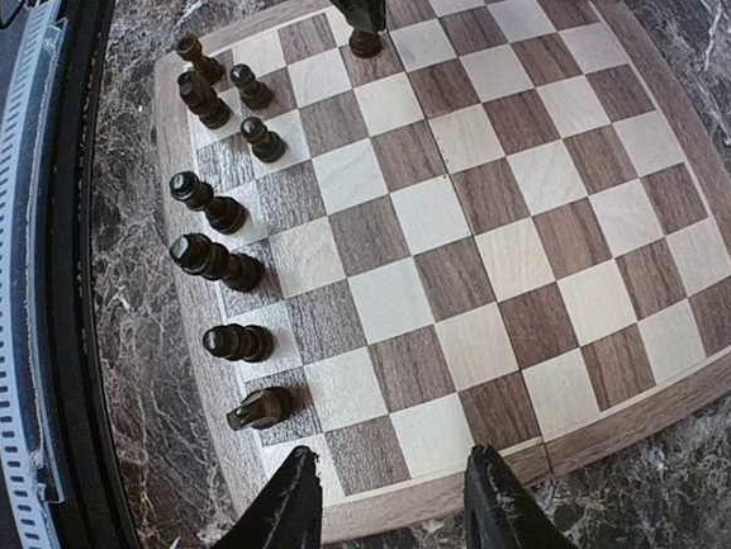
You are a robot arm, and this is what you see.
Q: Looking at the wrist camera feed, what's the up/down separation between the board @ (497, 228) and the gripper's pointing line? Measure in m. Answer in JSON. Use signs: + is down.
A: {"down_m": -0.014}
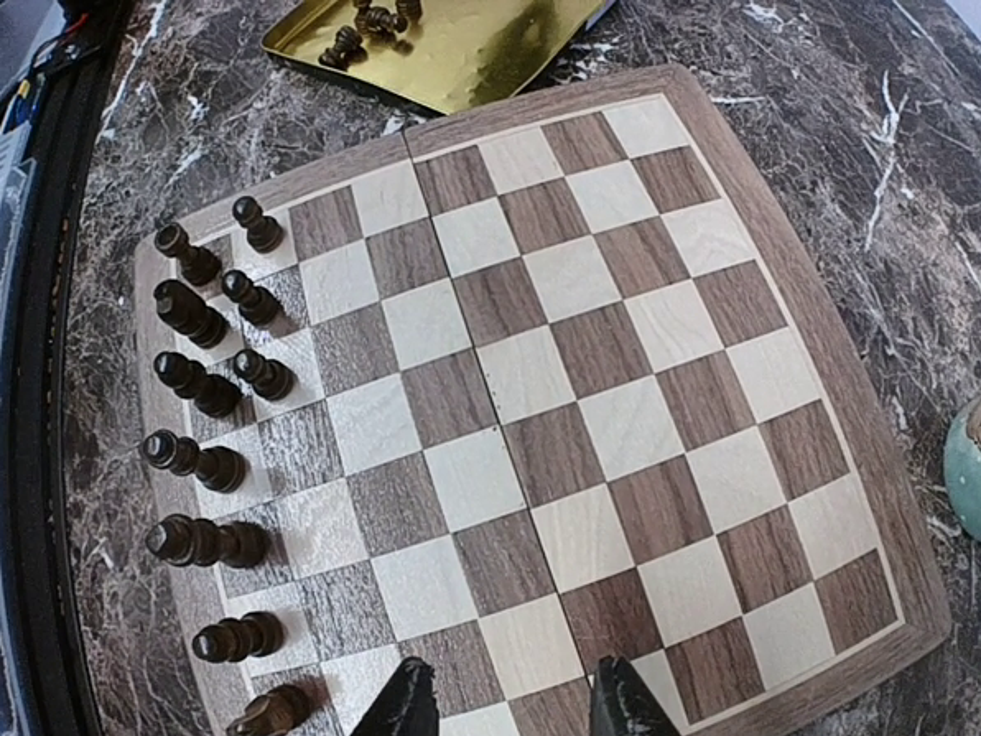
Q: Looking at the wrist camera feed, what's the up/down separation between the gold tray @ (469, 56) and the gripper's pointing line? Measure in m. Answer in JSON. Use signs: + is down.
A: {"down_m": -0.140}
